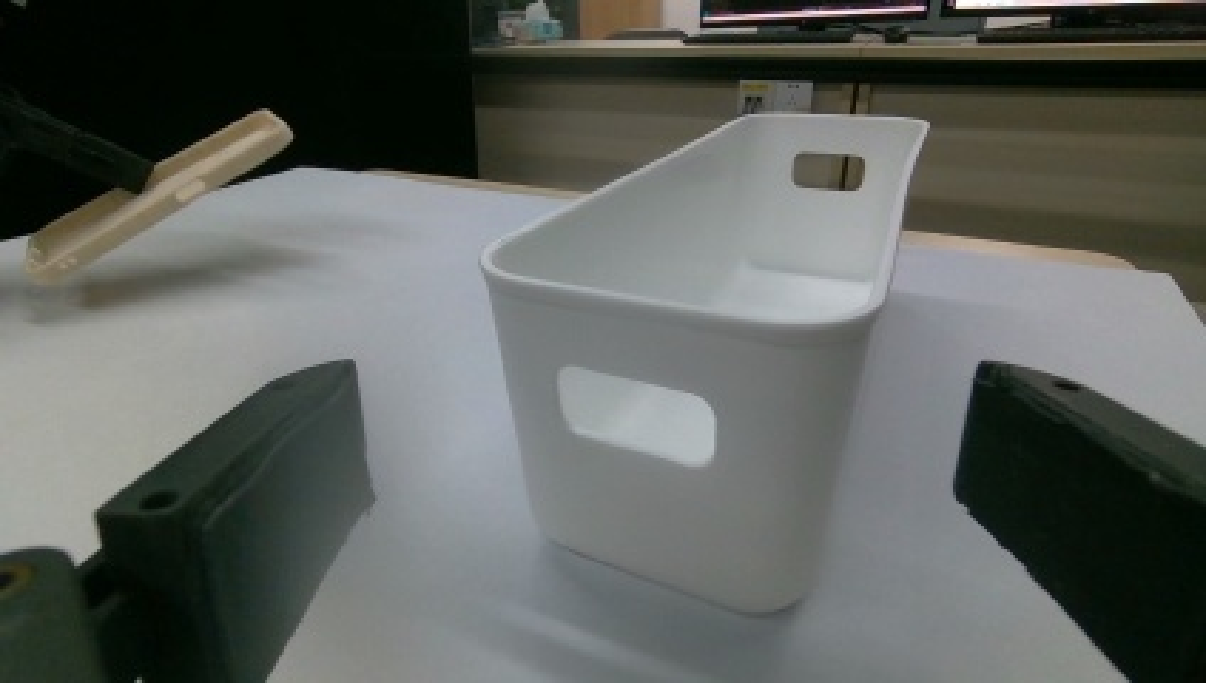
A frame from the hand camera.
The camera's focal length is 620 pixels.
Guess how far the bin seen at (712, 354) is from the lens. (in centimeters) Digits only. 12.9
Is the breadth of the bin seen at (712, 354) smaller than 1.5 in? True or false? False
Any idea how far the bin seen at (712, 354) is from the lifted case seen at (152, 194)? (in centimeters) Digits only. 41.4
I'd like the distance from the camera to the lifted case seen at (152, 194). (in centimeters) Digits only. 38.9
